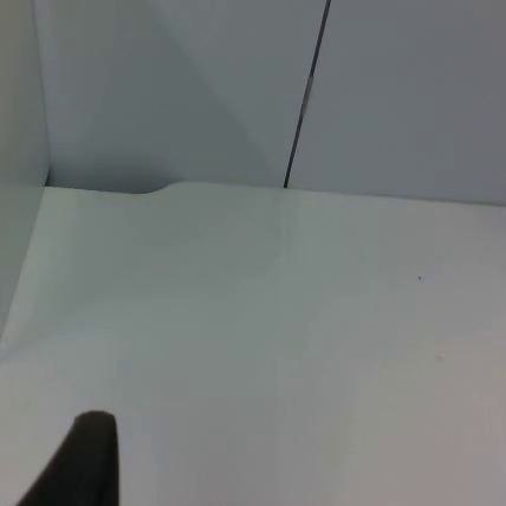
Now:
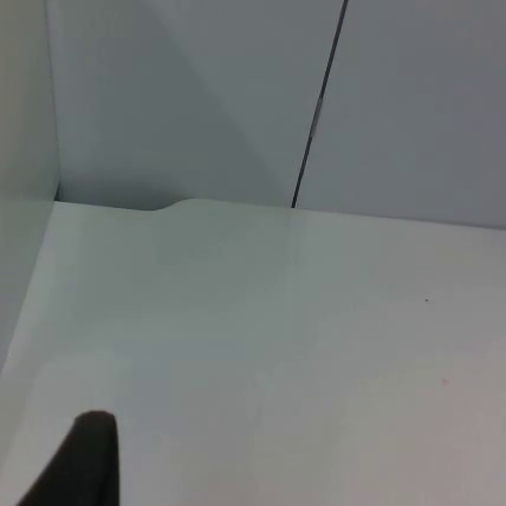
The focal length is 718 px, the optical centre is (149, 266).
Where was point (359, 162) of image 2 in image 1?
[351, 141]
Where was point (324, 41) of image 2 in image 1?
[313, 19]
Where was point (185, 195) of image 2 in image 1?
[176, 178]
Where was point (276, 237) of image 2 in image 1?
[268, 218]
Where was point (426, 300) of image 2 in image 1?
[419, 278]
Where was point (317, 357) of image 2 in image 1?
[311, 337]
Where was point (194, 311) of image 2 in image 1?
[188, 294]
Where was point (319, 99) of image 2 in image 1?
[309, 78]
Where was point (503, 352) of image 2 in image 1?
[497, 328]
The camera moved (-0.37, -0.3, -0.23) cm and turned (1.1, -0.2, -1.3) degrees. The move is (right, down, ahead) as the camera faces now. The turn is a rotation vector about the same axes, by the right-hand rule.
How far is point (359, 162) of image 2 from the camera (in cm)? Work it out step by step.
Match in image 1: (351, 141)
Lens distortion: small
Without the rotation = (351, 141) rotated by (-1.1, 0.2, 1.3) degrees = (356, 160)
Shift in x = 356 - 359 = -3 px, too small to triangulate
Depth by eye ~ 71.7 cm
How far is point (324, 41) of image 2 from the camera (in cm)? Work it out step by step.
Match in image 1: (313, 19)
Lens distortion: small
Without the rotation = (313, 19) rotated by (-1.1, 0.2, 1.3) degrees = (320, 38)
Shift in x = 320 - 324 = -4 px, too small to triangulate
Depth by eye ~ 62.3 cm
